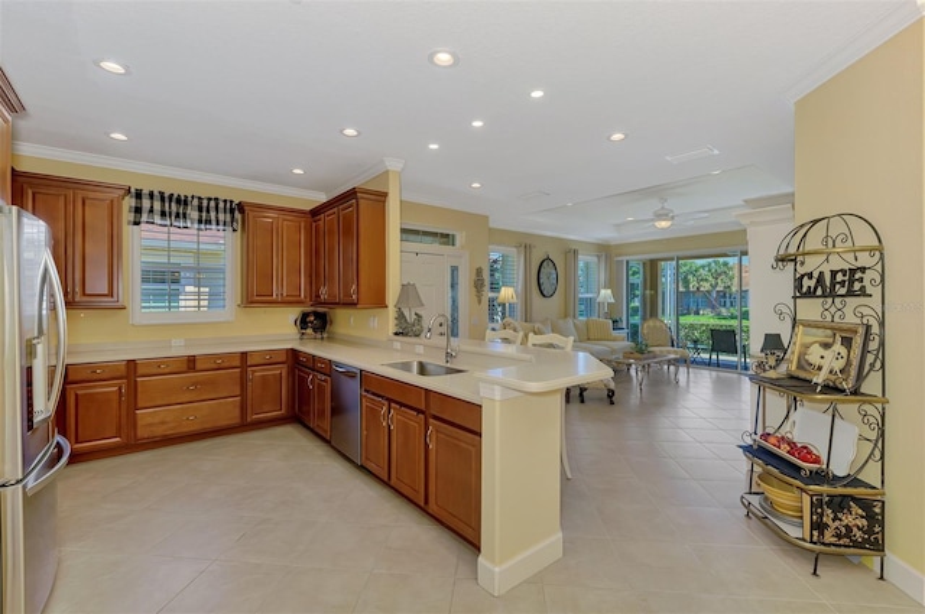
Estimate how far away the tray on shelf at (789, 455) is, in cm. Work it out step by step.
Endpoints: (755, 444), (825, 465)
Real size ≈ 39.3 cm
Apparent size = √((825 - 755)² + (465 - 444)²) = 73 px
Focal length ≈ 420 px
Distance = focal length × real size / apparent size = 420 × 39.3 / 73 = 226.1 cm
